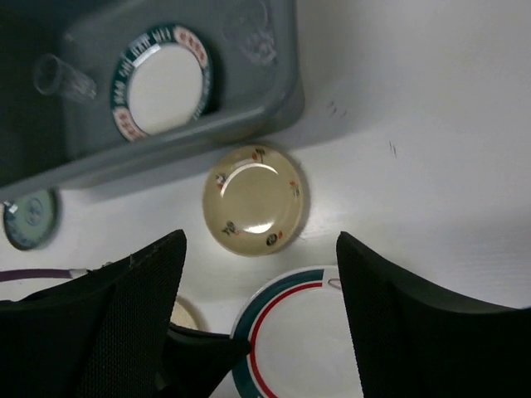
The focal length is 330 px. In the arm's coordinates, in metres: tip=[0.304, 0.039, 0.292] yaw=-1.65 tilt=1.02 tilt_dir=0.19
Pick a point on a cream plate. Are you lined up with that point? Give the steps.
Cream plate: at (253, 198)
Spot straight below the gripper: (358, 231)
Offset right in the image ≈ -0.143 m
Offset up in the image ≈ 0.045 m
Image right, in the arm's axes = (cos(yaw), sin(yaw)) = (cos(-1.65), sin(-1.65)) = (-0.079, -0.997)
Image up, in the arm's axes = (-sin(yaw), cos(yaw)) = (0.997, -0.079)
Move = offset right * image right + offset up * image up = -0.143 * (-0.079, -0.997) + 0.045 * (0.997, -0.079) = (0.056, 0.139) m
Goal = tip + move = (0.304, 0.039) + (0.056, 0.139) = (0.360, 0.178) m
Distance to move = sqrt(0.056^2 + 0.139^2) = 0.150 m
Lined up (within 0.02 m)? 0.150 >= 0.02, so no
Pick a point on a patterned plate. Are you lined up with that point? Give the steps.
Patterned plate: at (294, 322)
Spot straight below the gripper: (358, 231)
Offset right in the image ≈ -0.060 m
Offset up in the image ≈ -0.099 m
Image right, in the arm's axes = (cos(yaw), sin(yaw)) = (cos(-1.65), sin(-1.65)) = (-0.079, -0.997)
Image up, in the arm's axes = (-sin(yaw), cos(yaw)) = (0.997, -0.079)
Move = offset right * image right + offset up * image up = -0.060 * (-0.079, -0.997) + (-0.099) * (0.997, -0.079) = (-0.094, 0.068) m
Goal = tip + move = (0.304, 0.039) + (-0.094, 0.068) = (0.210, 0.107) m
Distance to move = sqrt((-0.094)^2 + 0.068^2) = 0.116 m
Lined up (within 0.02 m)? 0.116 >= 0.02, so no
